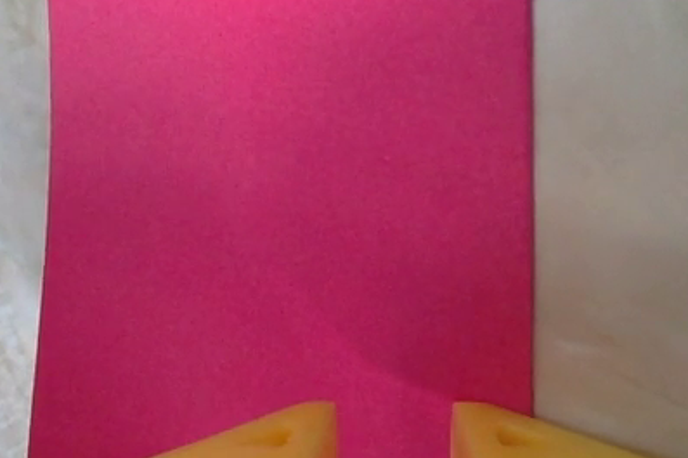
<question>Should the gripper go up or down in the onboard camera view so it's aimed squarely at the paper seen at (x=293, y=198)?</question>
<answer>up</answer>
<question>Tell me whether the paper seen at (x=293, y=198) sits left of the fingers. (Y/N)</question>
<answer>Y.</answer>
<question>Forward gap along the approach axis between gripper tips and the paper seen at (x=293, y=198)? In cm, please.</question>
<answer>1.7</answer>
